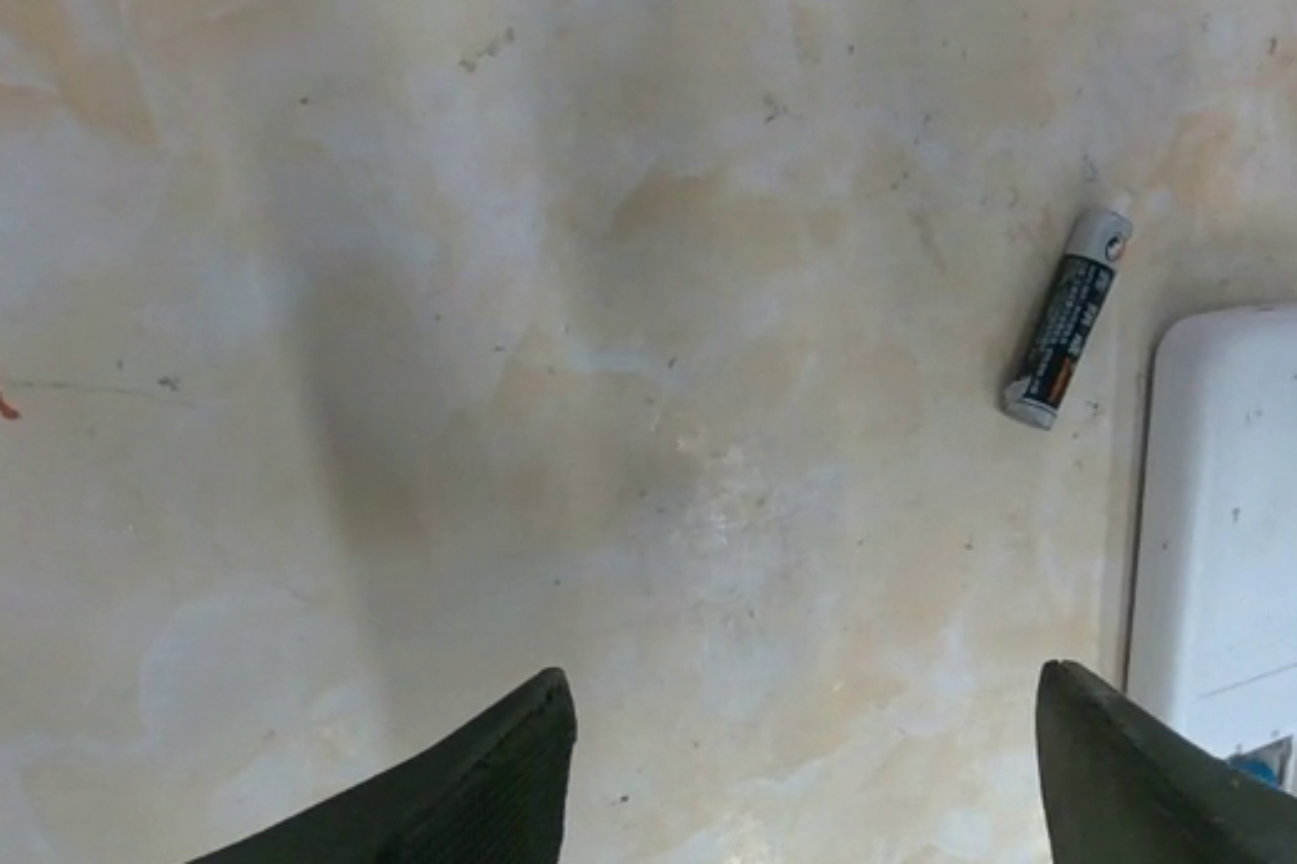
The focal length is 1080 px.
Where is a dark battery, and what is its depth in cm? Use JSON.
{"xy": [1061, 314], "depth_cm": 20.3}
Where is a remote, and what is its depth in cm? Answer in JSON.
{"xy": [1243, 526], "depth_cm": 22.9}
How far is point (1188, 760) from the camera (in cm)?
10.8
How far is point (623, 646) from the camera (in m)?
0.185
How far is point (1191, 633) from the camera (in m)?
0.232
